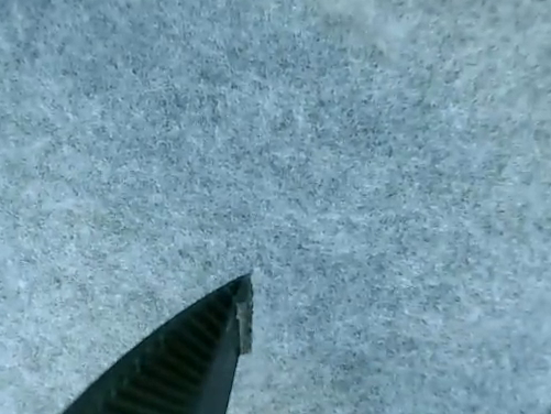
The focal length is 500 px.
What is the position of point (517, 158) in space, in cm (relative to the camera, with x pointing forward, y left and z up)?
(14.2, -6.8, 1.4)

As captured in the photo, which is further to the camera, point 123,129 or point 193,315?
point 123,129

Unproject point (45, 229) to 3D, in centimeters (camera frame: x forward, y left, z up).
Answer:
(16.5, 7.6, -0.7)

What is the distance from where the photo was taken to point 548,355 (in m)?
0.158

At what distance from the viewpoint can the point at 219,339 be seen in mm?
110

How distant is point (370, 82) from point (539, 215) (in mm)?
63

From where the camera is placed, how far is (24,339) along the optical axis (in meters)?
0.179

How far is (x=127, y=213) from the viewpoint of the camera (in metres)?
0.160

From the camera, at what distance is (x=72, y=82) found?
0.149 metres

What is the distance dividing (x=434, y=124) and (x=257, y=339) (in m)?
0.089

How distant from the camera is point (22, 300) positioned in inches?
6.84

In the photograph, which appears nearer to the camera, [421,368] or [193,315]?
[193,315]

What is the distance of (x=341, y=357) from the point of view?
0.167m

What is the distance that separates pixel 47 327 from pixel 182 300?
5.1 cm

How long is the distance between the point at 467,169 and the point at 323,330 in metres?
0.068

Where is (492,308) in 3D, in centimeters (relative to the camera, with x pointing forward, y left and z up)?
(15.6, -6.8, -3.2)

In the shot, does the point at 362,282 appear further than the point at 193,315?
Yes

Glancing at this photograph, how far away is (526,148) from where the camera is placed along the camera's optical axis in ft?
0.463

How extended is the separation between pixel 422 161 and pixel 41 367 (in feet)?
0.499

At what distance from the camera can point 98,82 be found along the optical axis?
148 mm
